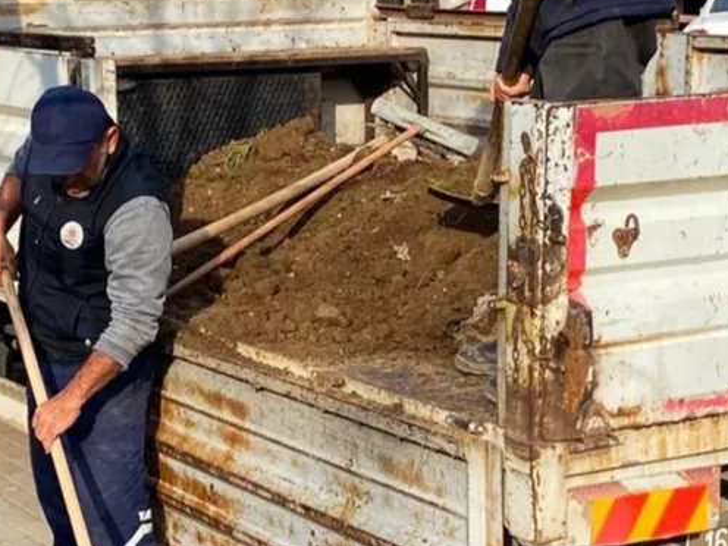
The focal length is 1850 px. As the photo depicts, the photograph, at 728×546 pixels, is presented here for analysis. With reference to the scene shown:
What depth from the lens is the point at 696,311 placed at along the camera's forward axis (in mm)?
4074

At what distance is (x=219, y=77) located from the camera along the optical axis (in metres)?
7.41

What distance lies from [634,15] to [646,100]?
1.16 metres

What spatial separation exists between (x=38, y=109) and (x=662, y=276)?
1932 mm

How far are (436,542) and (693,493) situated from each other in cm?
58

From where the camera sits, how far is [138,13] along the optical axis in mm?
7850

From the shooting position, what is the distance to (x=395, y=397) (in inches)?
171

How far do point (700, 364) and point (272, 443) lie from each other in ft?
3.95

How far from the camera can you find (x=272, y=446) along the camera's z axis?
4759mm

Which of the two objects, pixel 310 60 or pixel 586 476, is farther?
pixel 310 60

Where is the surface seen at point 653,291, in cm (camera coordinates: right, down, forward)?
(62, 4, 401)

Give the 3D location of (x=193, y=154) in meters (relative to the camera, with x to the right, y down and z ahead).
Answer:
(-0.67, -0.46, 7.25)

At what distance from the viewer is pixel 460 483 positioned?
409 cm

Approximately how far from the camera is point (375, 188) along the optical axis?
21.3 feet

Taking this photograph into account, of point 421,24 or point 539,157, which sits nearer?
point 539,157

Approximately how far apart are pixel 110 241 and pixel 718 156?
1.83m

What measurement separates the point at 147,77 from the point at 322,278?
5.81 ft

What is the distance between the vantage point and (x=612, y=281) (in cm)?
395

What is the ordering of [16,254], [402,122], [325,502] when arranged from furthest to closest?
[402,122], [16,254], [325,502]

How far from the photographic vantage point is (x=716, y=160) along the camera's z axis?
4.02 meters

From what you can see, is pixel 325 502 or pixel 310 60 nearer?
pixel 325 502

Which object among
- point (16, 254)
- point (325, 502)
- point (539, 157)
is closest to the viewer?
point (539, 157)

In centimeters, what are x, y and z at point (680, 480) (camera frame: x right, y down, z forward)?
(70, 46, 413)
